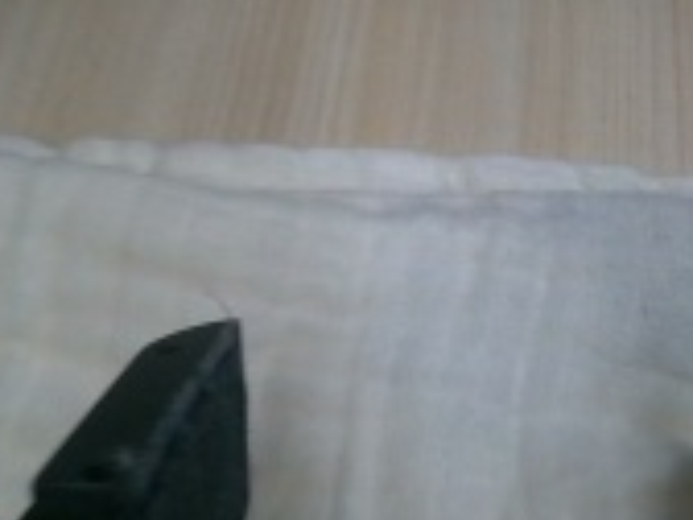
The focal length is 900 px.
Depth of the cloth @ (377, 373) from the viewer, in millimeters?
approx. 129 millimeters
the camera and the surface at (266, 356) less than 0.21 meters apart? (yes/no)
yes
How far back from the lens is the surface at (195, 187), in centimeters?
approx. 14.6 centimeters
